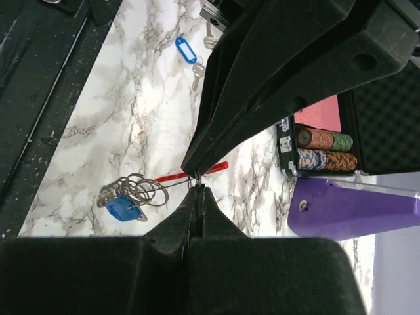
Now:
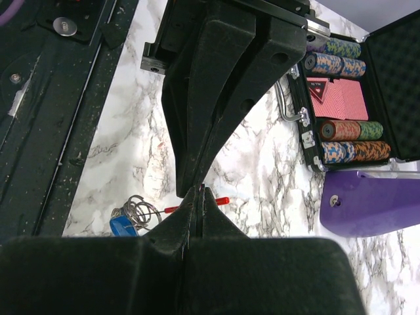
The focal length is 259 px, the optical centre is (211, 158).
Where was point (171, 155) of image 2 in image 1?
[151, 144]
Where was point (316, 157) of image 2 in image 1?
[291, 162]
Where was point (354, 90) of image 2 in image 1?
[331, 102]
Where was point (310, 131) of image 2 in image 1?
[288, 136]
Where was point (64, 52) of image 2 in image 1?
[45, 20]
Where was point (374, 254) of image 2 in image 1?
hidden
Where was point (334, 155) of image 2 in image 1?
[307, 162]
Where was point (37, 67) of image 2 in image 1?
[12, 32]
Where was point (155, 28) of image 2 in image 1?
[147, 10]
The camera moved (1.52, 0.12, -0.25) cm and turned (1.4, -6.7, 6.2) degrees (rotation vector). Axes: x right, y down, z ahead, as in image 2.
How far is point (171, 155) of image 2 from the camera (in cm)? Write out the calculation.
In image 1: (151, 144)
Lens distortion: small
Corrected for the turn = (151, 144) rotated by (-1.4, 6.7, -6.2) degrees = (181, 155)
Disparity in x = 181 - 171 = 10 px
Pixels from centre = 181 - 211 = -30 px
Depth = (focal length × move right - pixels from centre × move ahead) / disparity = (259 × 1.52 - (-30) × (-0.25)) / 10 = (393.68 - 7.5) / 10 = 386.18 / 10 = 38.6 cm
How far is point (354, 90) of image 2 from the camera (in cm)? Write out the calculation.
In image 1: (331, 102)
Lens distortion: small
Corrected for the turn = (331, 102) rotated by (-1.4, 6.7, -6.2) degrees = (362, 90)
Disparity in x = 362 - 354 = 8 px, too small to triangulate
Depth ≈ 54.9 cm
